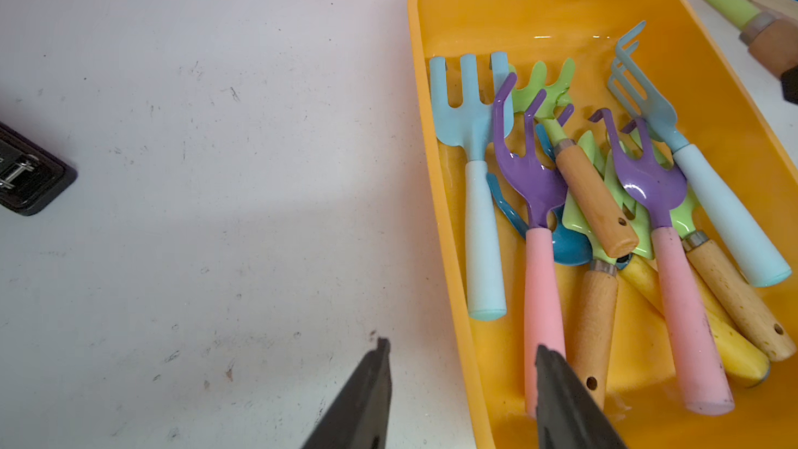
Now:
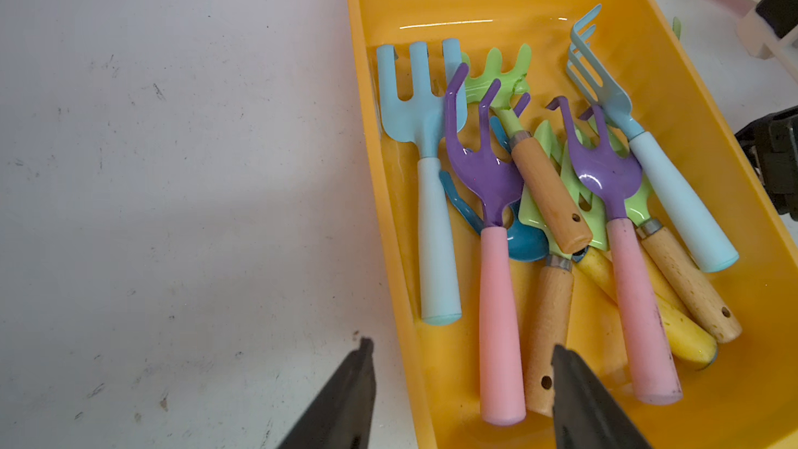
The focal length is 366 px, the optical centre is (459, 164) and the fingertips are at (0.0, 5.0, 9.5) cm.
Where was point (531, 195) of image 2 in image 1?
[575, 200]
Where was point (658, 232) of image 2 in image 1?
[704, 245]
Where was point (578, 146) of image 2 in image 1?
[622, 155]
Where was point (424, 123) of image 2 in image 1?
[473, 129]
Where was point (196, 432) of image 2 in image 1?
[257, 404]
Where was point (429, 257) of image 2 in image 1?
[476, 254]
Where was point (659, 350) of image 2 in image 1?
[709, 358]
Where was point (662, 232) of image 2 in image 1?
[709, 245]
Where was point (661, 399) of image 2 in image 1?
[711, 407]
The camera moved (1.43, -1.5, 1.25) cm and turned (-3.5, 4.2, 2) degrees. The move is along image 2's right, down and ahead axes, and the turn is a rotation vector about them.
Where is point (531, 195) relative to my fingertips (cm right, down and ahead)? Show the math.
In image 1: (575, 200)
Lens distortion: small
With the camera's turn undone = (575, 200) rotated by (3.5, -4.2, -2) degrees = (546, 174)
Shift in y = 174 - 195 = -21 px
Pixels from centre = 174 - 164 = 10 px
Depth = (focal length * move down - pixels from centre * move ahead) / shift = (366 * (-1.5) - 10 * 1.25) / (-21) = (-549 - 12.5) / (-21) = -561.5 / (-21) = 26.7 cm
Right of the camera ≈ 5.3 cm
Down from the camera ≈ 2.1 cm
Offset = (right, down, depth) - fingertips = (5.3, 2.1, 26.7) - (0.0, 5.0, 9.5) = (5.3, -2.9, 17.2) cm
Between the fingers? no
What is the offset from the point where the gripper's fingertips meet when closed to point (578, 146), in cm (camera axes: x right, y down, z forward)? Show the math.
In image 1: (622, 155)
Lens distortion: small
With the camera's turn undone = (622, 155) rotated by (3.5, -4.2, -2) degrees = (591, 128)
Shift in y = 128 - 146 = -18 px
Pixels from centre = 128 - 164 = -36 px
Depth = (focal length * move down - pixels from centre * move ahead) / shift = (366 * (-1.5) - (-36) * 1.25) / (-18) = (-549 - (-45)) / (-18) = -504 / (-18) = 28.0 cm
Right of the camera = (x - centre x) * depth / focal length = (578 - 459) * 28.0 / 366 = 9.1 cm
Down from the camera = (y - centre y) * depth / focal length = (146 - 164) * 28.0 / 366 = -1.4 cm
Offset = (right, down, depth) - fingertips = (9.1, -1.4, 28.0) - (0.0, 5.0, 9.5) = (9.1, -6.4, 18.5) cm
Between the fingers? no
